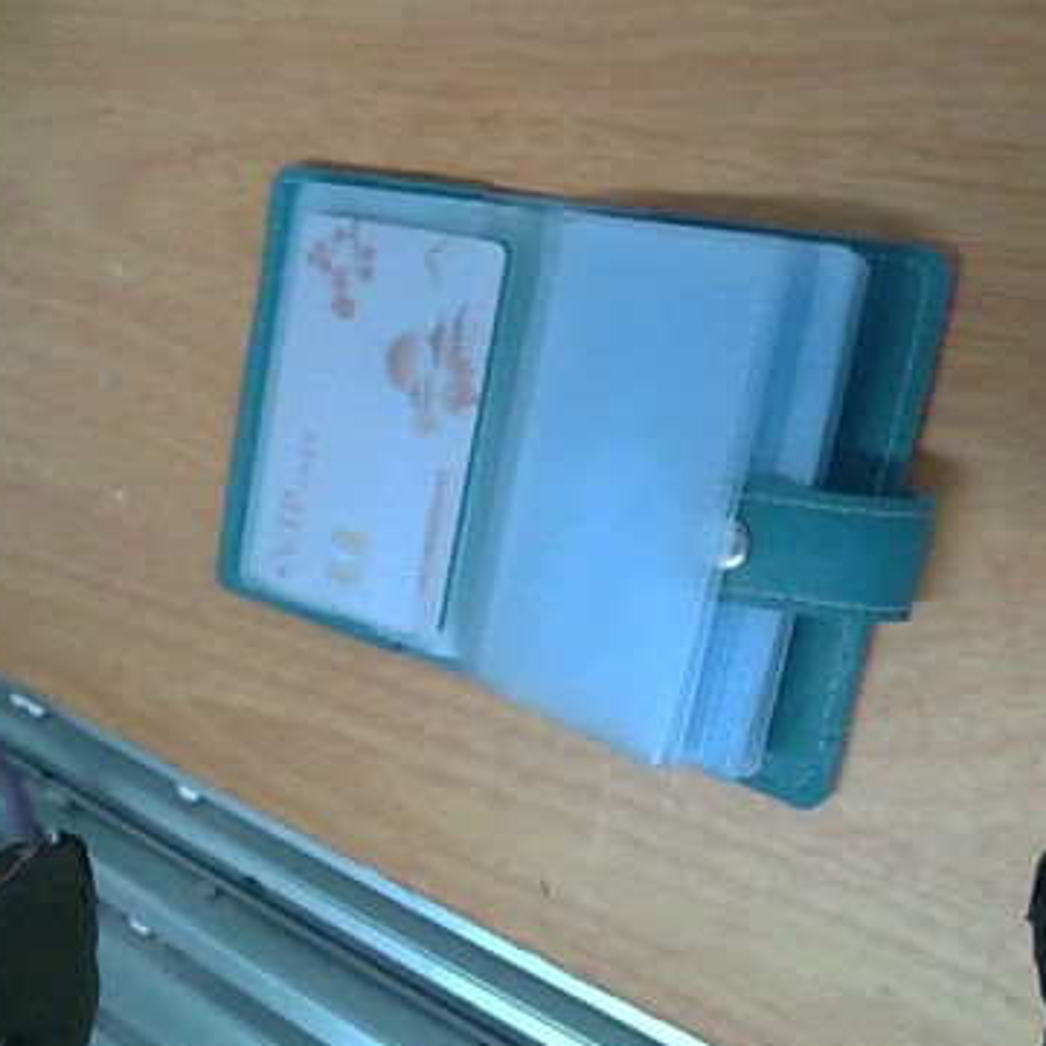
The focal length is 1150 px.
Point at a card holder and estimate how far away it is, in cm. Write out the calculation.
Location: (553, 437)
Opposite edges: (550, 716), (620, 209)
Apparent size = √((620 − 550)² + (716 − 209)²) = 512 px
Actual size ≈ 9.7 cm
Depth = focal length × actual size ÷ apparent size = 1150 × 9.7 ÷ 512 = 21.8 cm
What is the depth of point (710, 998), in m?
0.23
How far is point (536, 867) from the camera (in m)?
0.24
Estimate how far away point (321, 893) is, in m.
0.29
